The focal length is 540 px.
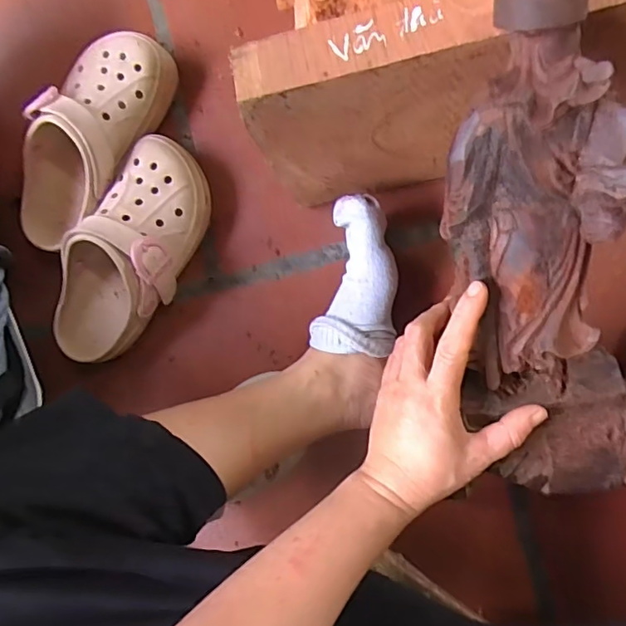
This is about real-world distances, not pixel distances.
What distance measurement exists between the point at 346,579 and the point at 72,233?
0.398 m

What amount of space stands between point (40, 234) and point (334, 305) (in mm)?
337

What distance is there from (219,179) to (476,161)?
0.336 m

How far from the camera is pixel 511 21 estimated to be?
0.280 metres

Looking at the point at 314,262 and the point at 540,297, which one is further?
the point at 314,262

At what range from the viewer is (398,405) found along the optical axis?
1.206 feet

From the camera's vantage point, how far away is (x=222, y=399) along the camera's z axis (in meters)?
0.468

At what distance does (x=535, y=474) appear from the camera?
16.56 inches

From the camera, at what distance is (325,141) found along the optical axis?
0.412 metres

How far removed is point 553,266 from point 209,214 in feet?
1.176

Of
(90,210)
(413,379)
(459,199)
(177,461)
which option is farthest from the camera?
(90,210)

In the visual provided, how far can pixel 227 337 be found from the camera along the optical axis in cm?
58.2

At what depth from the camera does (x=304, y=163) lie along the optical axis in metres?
0.446

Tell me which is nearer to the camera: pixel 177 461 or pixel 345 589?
pixel 345 589

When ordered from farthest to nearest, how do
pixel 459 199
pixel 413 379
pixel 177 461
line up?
pixel 177 461, pixel 413 379, pixel 459 199

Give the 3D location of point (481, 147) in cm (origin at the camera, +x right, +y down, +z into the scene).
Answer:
(9.9, -9.7, 31.2)

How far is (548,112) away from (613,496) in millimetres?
422

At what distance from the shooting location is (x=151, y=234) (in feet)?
1.758

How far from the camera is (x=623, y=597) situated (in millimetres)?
519

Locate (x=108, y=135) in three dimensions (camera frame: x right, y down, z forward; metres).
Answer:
(-0.206, -0.178, 0.539)

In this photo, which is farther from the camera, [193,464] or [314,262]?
[314,262]

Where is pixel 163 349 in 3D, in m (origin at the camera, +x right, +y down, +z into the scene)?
(-0.170, 0.042, 0.606)

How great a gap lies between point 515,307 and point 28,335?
526 mm
